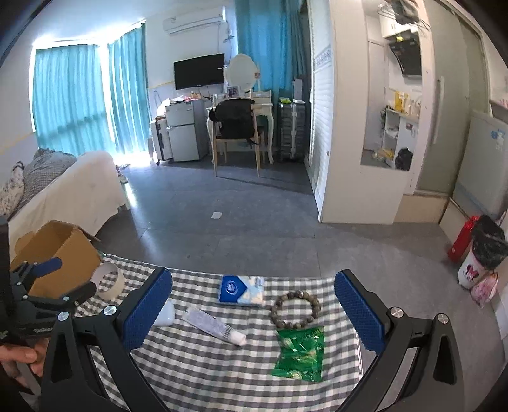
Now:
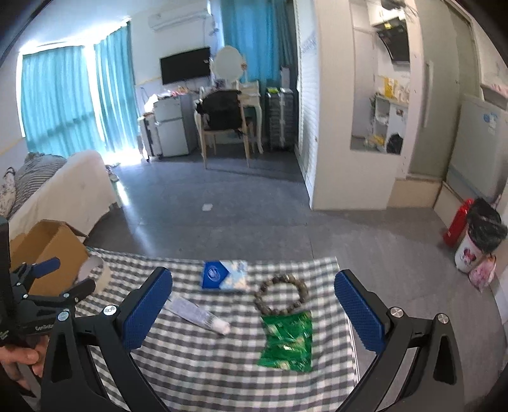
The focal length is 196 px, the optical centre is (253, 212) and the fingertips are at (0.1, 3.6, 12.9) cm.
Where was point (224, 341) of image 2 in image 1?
[240, 352]
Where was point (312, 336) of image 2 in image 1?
[323, 349]
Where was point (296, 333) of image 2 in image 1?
[309, 346]
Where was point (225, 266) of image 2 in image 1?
[242, 280]
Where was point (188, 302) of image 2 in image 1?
[205, 314]
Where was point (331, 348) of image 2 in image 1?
[340, 360]
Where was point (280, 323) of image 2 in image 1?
[295, 336]
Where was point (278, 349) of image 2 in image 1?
[292, 360]
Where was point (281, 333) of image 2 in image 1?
[295, 346]
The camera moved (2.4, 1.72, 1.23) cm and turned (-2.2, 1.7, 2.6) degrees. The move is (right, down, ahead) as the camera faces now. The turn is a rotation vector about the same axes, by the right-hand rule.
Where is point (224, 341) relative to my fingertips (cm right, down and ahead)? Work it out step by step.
Same point in image 1: (240, 352)
Lens distortion: too large to triangulate
Depth ≈ 22.9 cm
Right of the camera ≈ -4.0 cm
Down from the camera ≈ 17.9 cm
Offset = (right, down, depth) − fingertips = (-4.0, 17.9, 22.9) − (0.1, 3.6, 12.9) = (-4.1, 14.3, 10.0) cm
Would the fingertips close on that exact spot? no
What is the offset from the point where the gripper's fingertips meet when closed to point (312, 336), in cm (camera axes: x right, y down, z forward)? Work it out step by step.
Same point in image 1: (323, 349)
Lens distortion: too large to triangulate
Depth ≈ 21.3 cm
Right of the camera ≈ 7.8 cm
Down from the camera ≈ 16.4 cm
Offset = (right, down, depth) − fingertips = (7.8, 16.4, 21.3) − (0.1, 3.6, 12.9) = (7.7, 12.8, 8.4) cm
Would the fingertips close on that exact spot? no
